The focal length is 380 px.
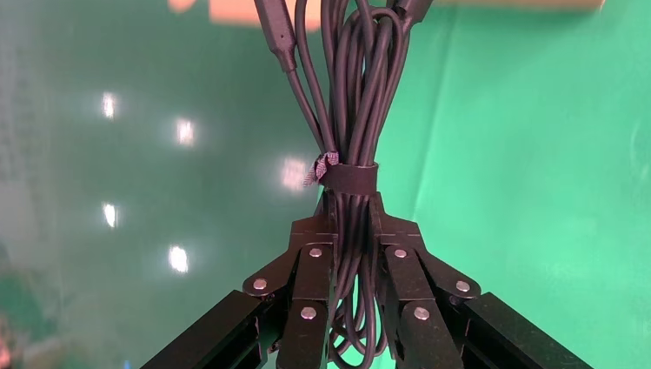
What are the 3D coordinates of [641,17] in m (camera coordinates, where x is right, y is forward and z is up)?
(0.212, 0.252, 0.112)

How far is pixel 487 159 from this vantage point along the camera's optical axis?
32.0 centimetres

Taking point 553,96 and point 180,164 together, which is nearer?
point 553,96

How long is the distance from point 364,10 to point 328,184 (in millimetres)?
63

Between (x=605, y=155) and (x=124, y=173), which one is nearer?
(x=605, y=155)

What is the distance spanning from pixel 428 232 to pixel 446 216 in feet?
0.079

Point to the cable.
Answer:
[354, 115]

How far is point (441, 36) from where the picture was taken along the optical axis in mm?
323

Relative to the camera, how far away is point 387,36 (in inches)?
5.14

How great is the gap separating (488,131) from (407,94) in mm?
79

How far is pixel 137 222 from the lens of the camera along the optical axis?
2.033 ft

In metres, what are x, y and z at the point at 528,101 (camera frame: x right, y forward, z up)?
(0.160, 0.296, 0.065)

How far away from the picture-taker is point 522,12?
289mm

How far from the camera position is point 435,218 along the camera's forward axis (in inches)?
13.86

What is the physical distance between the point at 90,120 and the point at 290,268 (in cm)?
66.4

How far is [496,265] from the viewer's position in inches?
12.97

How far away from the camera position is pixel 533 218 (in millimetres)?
308
